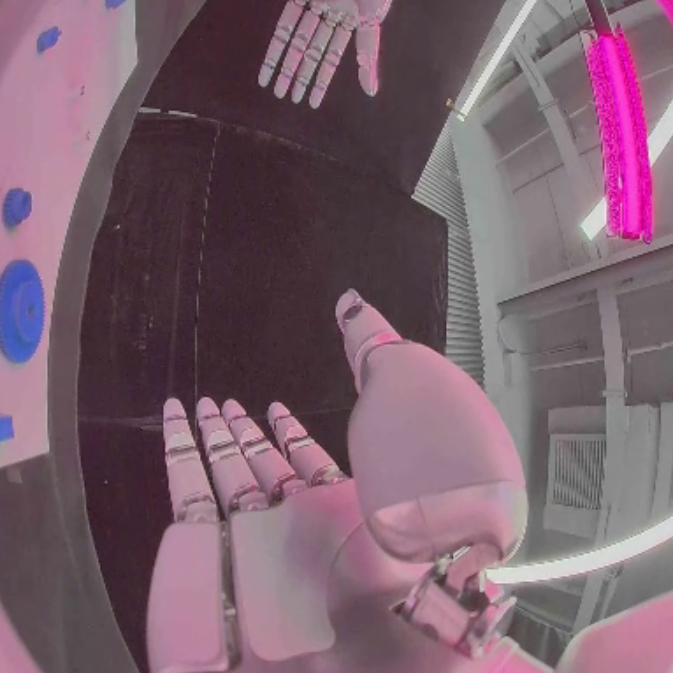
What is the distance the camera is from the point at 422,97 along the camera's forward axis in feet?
2.540

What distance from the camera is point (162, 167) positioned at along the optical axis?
56.0 centimetres

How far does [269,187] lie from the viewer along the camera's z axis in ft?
2.399

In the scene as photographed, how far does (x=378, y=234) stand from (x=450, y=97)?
63.7cm

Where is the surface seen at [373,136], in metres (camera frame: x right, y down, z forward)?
(0.141, -0.656, 0.828)

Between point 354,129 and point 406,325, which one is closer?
point 354,129

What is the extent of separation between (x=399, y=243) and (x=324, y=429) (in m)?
0.698

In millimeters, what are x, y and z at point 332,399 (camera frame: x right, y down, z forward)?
(-13, 189, 871)

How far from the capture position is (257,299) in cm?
74.5

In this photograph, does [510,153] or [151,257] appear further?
[510,153]

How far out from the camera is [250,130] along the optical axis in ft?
2.213

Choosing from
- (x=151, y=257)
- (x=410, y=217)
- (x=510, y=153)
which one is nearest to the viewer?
(x=151, y=257)

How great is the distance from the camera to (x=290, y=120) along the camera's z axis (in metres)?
0.702

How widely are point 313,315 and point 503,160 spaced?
7.648 feet

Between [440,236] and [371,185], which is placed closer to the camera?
[371,185]

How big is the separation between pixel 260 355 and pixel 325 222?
443mm

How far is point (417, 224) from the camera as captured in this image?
3.378 ft

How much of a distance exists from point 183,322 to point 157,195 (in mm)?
333

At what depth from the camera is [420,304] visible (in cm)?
104.2

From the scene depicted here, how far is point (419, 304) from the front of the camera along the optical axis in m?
1.039

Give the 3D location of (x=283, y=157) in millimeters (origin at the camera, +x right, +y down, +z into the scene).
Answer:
(-192, -506, 738)

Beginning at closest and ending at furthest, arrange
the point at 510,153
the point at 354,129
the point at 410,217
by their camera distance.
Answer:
the point at 354,129 < the point at 410,217 < the point at 510,153

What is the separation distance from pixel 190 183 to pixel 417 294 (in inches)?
37.98
